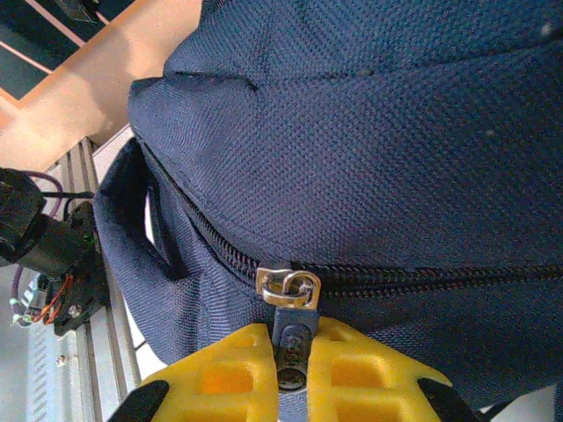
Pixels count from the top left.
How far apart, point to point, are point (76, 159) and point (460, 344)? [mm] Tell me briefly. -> It comes to 679 millimeters.
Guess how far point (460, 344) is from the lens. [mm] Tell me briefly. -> Approximately 94 millimeters.
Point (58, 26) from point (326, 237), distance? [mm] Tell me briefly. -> Looks like 666 millimeters.
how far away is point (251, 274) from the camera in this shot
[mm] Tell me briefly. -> Depth: 88 millimeters.
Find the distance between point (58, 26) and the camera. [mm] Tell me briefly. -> 546 millimeters or so.
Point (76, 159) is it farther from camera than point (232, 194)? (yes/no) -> Yes
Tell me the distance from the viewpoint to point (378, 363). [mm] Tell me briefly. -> The camera is 69 millimeters from point (378, 363).
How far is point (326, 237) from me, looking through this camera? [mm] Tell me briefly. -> It's about 78 millimeters away.
